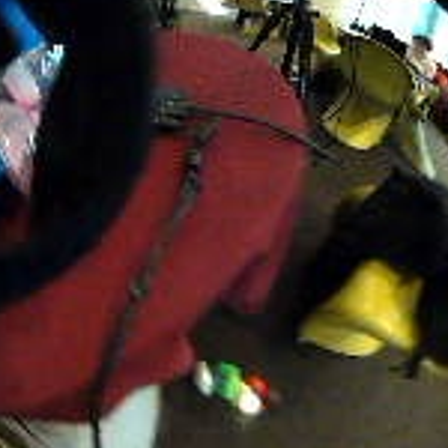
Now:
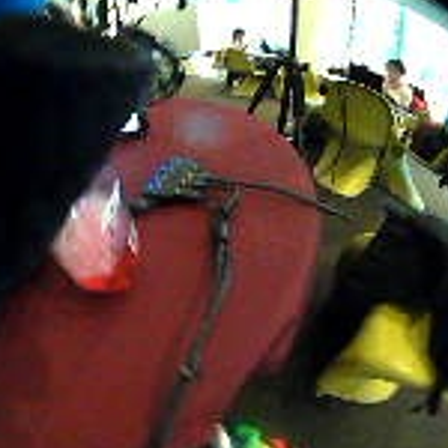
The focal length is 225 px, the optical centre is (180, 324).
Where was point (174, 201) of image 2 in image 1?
[153, 129]
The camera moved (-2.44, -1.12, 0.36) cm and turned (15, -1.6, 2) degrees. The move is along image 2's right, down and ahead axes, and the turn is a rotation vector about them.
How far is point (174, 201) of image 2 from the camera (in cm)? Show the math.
Same point in image 1: (153, 129)
Lens distortion: too large to triangulate
Depth by eye ≈ 23.6 cm
